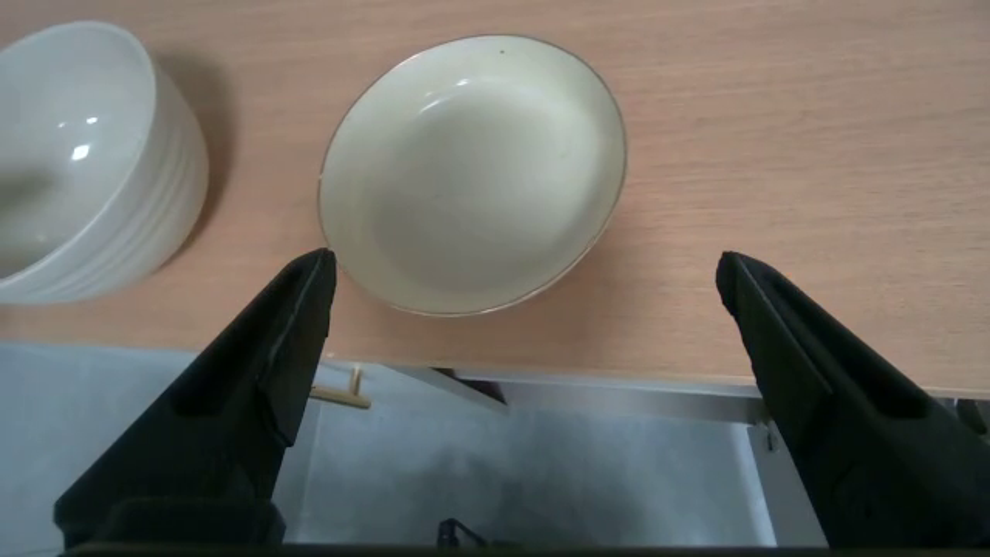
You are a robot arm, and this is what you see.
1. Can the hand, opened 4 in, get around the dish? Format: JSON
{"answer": false}
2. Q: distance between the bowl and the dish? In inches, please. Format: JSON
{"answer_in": 9.9}
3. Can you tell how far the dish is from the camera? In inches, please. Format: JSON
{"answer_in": 9.9}
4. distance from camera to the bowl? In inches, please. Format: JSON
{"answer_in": 12.3}
